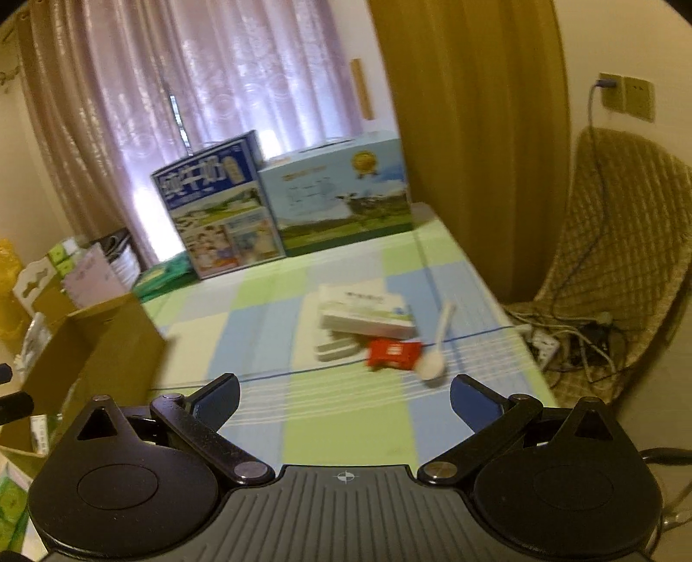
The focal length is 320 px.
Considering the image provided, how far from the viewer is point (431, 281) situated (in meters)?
0.52

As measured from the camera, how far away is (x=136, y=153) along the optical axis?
4.344 ft

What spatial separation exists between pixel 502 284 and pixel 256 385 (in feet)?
2.73

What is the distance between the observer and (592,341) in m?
0.62

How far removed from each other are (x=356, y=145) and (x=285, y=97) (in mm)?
1012

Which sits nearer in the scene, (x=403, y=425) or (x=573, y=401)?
(x=403, y=425)

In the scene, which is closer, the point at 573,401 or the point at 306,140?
the point at 573,401

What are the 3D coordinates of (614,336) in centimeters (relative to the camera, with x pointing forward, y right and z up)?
(57.5, 65.3, -9.2)

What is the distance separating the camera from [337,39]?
1102mm

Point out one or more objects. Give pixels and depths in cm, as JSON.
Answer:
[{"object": "white plastic spoon", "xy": [437, 350], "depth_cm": 40.8}, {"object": "flat white case", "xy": [333, 348], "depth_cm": 43.3}, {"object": "white-green carton", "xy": [368, 311], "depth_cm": 42.5}, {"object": "cushioned chair", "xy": [614, 260], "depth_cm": 55.3}, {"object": "open cardboard box", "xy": [87, 346], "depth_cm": 53.0}, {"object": "red snack packet", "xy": [392, 352], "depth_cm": 40.4}]

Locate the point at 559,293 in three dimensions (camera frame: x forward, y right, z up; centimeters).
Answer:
(79.5, 62.7, 1.7)

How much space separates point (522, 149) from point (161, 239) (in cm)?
175.2

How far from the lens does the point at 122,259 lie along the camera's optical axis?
139.3 cm

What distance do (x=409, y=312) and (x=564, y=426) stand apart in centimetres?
41.7

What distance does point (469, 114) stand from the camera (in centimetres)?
64.2

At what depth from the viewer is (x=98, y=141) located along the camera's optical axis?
1214mm

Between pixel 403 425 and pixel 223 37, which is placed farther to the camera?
pixel 223 37

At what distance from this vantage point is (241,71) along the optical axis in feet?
3.90
